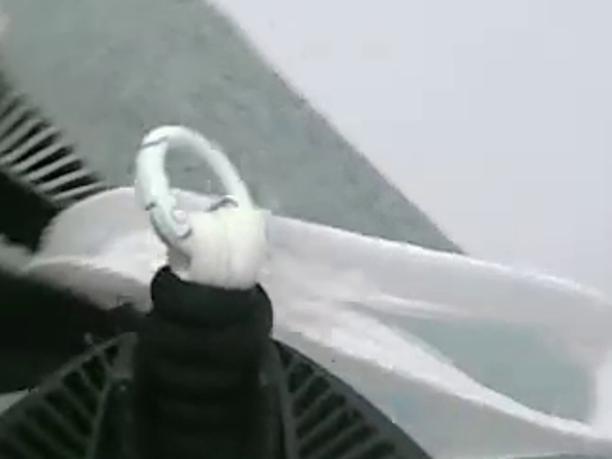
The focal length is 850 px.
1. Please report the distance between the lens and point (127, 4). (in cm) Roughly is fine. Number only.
52
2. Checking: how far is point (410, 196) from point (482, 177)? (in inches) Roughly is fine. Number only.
2
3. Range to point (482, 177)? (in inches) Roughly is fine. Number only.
21
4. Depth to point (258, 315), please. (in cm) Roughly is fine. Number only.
13
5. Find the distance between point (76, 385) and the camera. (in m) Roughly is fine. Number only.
0.12
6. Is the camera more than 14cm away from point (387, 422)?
no
